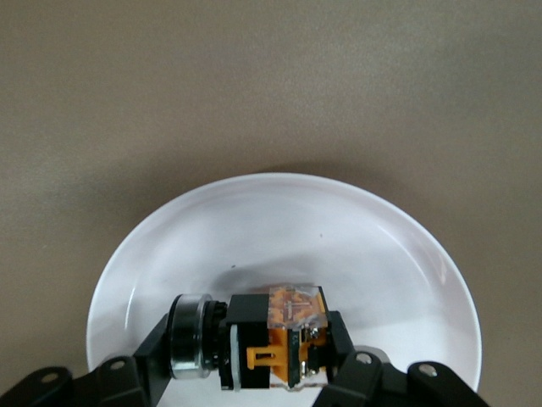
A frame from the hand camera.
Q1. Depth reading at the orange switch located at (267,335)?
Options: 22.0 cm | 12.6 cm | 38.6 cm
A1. 12.6 cm

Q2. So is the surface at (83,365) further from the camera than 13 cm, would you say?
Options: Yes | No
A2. Yes

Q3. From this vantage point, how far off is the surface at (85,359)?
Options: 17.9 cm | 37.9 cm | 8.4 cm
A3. 17.9 cm

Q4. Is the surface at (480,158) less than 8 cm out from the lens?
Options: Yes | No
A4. No

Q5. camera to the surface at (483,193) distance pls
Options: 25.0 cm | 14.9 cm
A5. 14.9 cm

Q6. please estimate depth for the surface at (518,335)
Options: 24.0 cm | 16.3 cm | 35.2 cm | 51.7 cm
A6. 16.3 cm

